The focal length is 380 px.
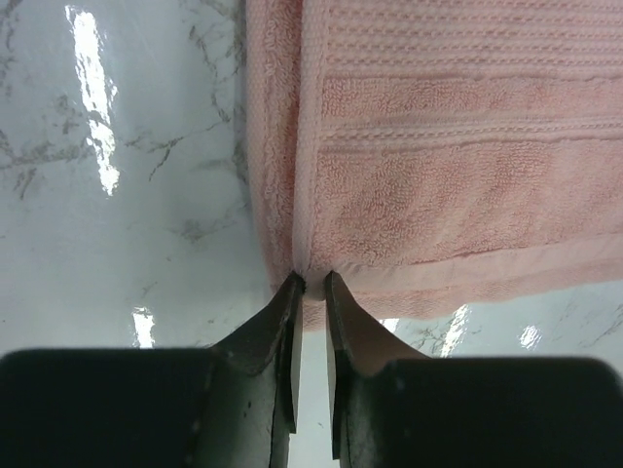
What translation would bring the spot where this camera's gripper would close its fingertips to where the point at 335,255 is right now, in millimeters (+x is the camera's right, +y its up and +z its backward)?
(8, 11, 8)

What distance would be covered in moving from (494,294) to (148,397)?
18.8 centimetres

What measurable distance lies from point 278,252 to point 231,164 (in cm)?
3.6

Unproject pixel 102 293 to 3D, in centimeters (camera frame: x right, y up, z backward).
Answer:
(-7.4, -2.0, -13.1)

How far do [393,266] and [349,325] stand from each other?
0.207 feet

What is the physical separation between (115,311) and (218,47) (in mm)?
96

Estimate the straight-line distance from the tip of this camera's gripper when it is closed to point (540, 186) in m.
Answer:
0.10

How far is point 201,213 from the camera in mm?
127

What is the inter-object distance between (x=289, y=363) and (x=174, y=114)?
3.00 inches

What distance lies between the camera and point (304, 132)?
0.12 m

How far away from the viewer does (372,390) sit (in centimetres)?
4.6

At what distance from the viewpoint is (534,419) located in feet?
0.10

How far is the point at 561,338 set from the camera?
0.793 ft

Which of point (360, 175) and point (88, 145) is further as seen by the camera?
point (360, 175)

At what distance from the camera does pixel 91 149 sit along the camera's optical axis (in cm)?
10.8

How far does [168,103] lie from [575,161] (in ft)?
0.50

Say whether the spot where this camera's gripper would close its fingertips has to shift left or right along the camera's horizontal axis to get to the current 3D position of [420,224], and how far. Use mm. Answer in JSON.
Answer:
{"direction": "right", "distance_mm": 41}

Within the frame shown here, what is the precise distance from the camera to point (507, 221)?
0.16 m

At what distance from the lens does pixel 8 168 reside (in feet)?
0.34

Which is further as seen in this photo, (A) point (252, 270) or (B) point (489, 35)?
(A) point (252, 270)

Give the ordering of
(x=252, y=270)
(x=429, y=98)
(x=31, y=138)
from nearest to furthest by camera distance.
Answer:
(x=31, y=138)
(x=429, y=98)
(x=252, y=270)

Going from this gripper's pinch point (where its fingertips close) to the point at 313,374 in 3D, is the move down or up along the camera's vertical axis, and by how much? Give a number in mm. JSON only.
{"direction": "down", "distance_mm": 49}

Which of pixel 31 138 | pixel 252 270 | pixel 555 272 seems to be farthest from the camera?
pixel 555 272

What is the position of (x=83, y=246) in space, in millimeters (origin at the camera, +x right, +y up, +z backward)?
(-75, -3, -121)

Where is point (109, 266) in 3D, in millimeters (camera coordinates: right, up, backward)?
(-70, -10, -127)

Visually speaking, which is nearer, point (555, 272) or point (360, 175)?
point (360, 175)

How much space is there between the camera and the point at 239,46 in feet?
0.35
